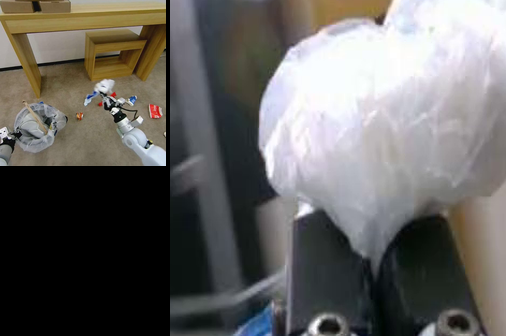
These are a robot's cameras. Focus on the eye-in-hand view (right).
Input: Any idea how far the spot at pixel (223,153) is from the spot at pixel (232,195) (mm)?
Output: 162 mm
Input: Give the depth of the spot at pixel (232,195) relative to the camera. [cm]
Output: 246.9 cm
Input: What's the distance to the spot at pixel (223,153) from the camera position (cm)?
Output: 248.0 cm
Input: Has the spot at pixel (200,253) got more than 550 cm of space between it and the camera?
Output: No
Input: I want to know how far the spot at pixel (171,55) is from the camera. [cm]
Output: 249.6 cm
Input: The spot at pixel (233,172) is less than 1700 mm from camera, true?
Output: No
